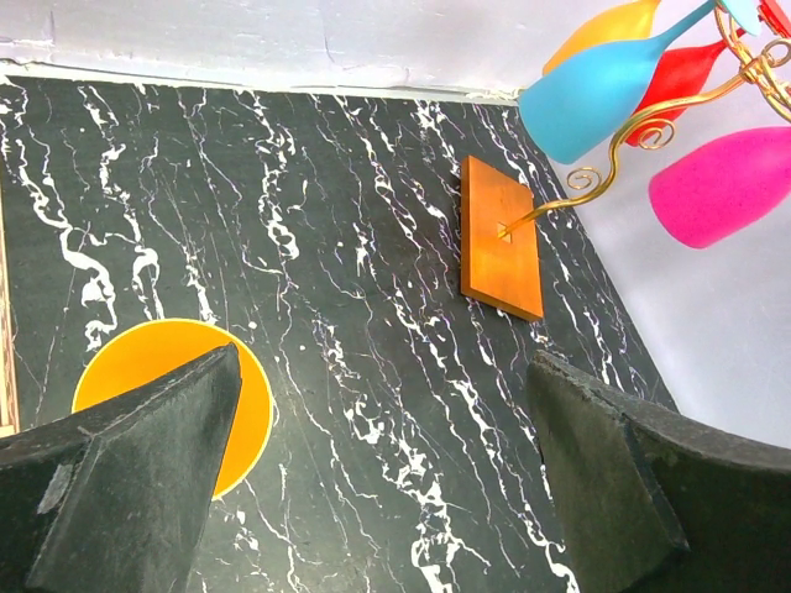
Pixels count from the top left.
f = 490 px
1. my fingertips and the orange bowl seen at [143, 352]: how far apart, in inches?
5.6
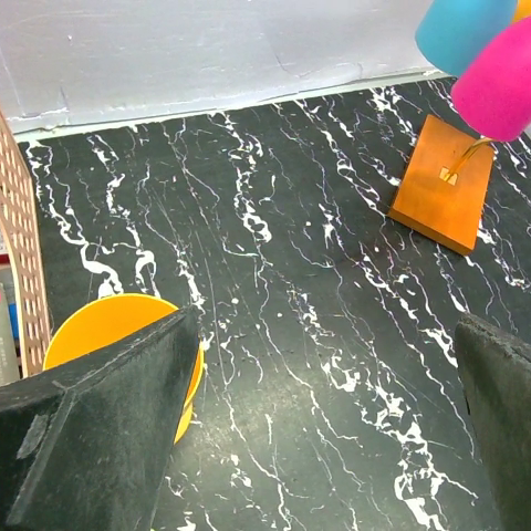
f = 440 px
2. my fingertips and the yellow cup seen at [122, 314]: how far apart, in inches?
6.9
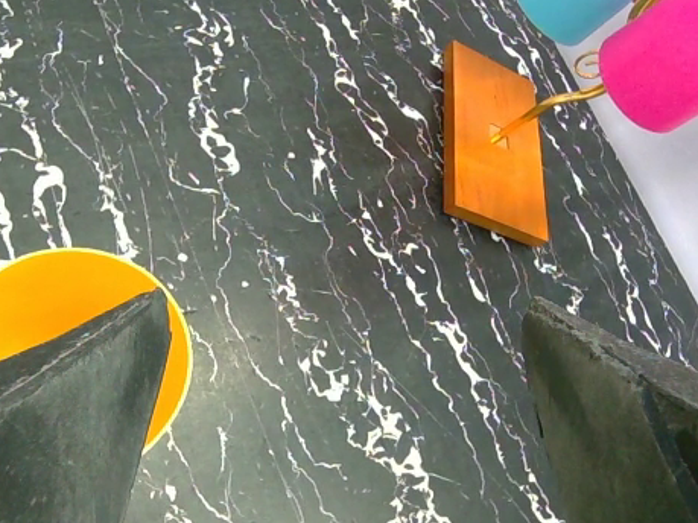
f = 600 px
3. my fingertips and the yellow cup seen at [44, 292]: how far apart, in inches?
6.0
